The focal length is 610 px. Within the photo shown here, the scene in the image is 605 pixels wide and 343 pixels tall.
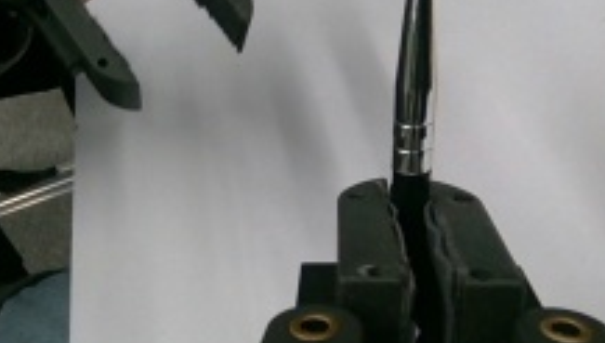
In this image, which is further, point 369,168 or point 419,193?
point 369,168

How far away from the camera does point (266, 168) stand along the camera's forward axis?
0.319 meters

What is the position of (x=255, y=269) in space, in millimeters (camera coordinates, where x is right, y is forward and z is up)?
(-21, 280, -45)

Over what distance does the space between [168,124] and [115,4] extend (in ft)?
0.502

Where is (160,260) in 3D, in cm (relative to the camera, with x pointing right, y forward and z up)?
(-6.9, 30.1, -4.4)

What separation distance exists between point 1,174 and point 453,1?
1.313 meters

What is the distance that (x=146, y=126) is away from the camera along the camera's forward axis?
369 mm

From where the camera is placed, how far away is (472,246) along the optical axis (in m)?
0.082

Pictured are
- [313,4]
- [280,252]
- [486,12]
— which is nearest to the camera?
[280,252]

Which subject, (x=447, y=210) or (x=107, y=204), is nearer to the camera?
(x=447, y=210)

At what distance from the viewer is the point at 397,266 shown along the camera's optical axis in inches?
3.11

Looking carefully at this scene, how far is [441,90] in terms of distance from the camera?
31.6cm

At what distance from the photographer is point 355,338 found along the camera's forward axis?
0.224ft

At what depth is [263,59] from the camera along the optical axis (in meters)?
0.377

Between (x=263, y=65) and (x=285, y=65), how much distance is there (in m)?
0.015

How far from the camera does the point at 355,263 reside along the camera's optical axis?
0.264 feet

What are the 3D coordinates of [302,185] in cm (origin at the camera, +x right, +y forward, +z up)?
(0.1, 30.4, -0.7)

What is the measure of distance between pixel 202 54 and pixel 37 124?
1314 millimetres

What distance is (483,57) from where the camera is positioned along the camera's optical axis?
32.2cm

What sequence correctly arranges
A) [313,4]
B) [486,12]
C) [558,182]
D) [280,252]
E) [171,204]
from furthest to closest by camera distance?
[313,4] → [486,12] → [171,204] → [280,252] → [558,182]

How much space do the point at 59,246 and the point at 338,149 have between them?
1.103m

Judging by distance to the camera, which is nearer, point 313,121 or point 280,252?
point 280,252

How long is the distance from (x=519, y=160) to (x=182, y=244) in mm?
167
